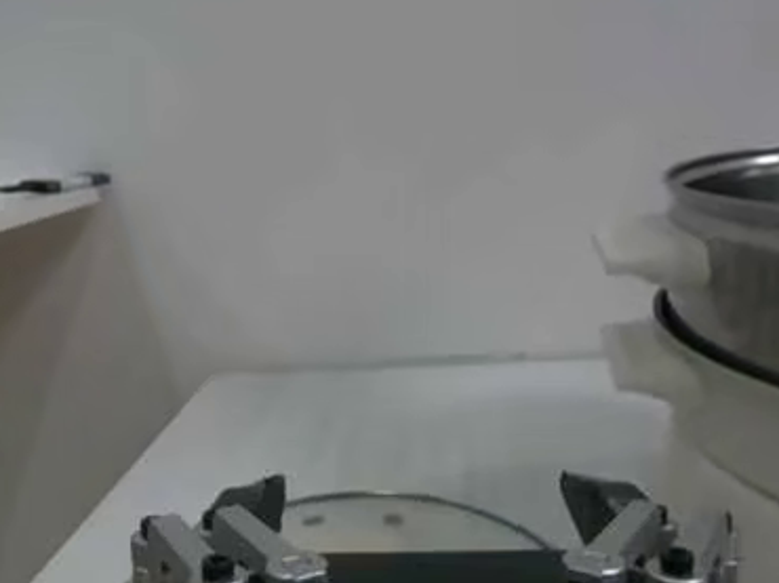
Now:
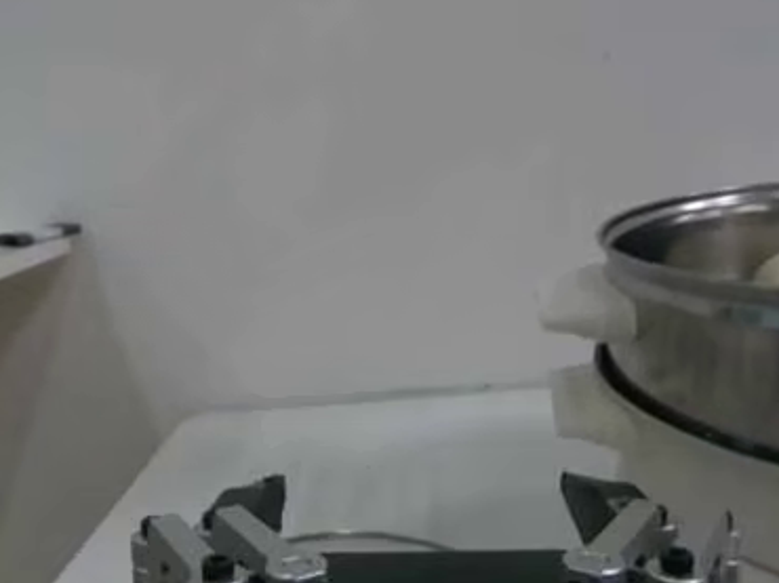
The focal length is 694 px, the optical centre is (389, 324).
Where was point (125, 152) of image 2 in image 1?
[157, 100]
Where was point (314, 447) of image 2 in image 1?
[342, 408]
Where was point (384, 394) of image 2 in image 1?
[413, 359]
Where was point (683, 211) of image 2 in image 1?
[753, 165]
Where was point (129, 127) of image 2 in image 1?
[162, 74]
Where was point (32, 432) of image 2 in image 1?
[55, 386]
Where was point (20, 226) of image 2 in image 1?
[49, 173]
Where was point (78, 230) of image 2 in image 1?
[108, 180]
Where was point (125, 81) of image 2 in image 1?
[159, 25]
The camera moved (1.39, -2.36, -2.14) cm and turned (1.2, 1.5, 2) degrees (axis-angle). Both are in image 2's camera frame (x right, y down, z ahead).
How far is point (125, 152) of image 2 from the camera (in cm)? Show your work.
Same point in image 1: (157, 100)
Lens distortion: small
With the camera's turn undone = (157, 100) rotated by (-1.2, -1.5, -2) degrees = (131, 122)
Shift in y = 122 − 152 = -30 px
Pixels from centre = 122 − 324 = -202 px
Depth = (focal length × move down − pixels from centre × move ahead) / shift = (694 × (-2.36) − (-202) × (-2.14)) / (-30) = (-1637.84 − 432.28) / (-30) = -2070.12 / (-30) = 69.0 cm
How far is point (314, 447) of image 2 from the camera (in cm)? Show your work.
Same point in image 1: (342, 408)
Lens distortion: small
With the camera's turn undone = (342, 408) rotated by (-1.2, -1.5, -2) degrees = (327, 425)
Shift in y = 425 − 447 = -22 px
Pixels from centre = 425 − 324 = 101 px
Depth = (focal length × move down − pixels from centre × move ahead) / shift = (694 × (-2.36) − 101 × (-2.14)) / (-22) = (-1637.84 − (-216.14)) / (-22) = -1421.7 / (-22) = 64.6 cm
